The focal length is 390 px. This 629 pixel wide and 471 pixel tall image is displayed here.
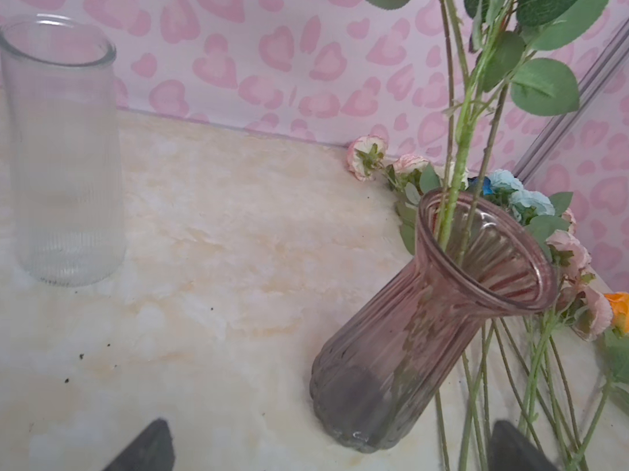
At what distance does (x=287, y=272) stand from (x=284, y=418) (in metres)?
0.159

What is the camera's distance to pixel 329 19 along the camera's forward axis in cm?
58.1

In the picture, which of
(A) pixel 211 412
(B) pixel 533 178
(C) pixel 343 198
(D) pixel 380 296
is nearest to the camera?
(D) pixel 380 296

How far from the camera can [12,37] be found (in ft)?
0.814

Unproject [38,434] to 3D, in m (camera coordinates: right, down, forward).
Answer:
(-0.194, 0.131, 0.282)

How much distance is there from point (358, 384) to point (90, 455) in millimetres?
199

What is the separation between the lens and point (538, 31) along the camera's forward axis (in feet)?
0.673

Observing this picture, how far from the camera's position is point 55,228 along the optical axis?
319 mm

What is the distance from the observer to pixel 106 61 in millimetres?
259

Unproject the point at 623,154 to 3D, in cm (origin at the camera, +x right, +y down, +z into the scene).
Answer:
(61.0, -14.9, 73.5)

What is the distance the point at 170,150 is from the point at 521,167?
2.581 feet

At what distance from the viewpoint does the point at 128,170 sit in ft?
1.590

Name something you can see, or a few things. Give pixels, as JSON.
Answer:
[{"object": "clear ribbed glass vase", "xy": [61, 152]}]

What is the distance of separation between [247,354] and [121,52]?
43.9cm

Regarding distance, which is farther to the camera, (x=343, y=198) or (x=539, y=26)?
(x=343, y=198)

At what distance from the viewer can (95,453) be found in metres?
0.286

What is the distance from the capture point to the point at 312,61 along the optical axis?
61.8cm

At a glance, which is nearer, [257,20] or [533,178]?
[257,20]
